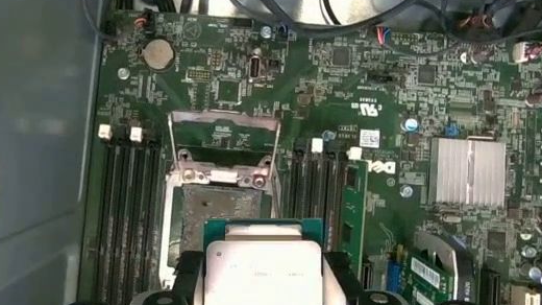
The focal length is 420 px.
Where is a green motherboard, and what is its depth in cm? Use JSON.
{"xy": [356, 122], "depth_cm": 27.6}
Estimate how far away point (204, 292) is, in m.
0.152
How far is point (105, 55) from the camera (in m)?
0.283
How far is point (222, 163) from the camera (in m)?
0.276
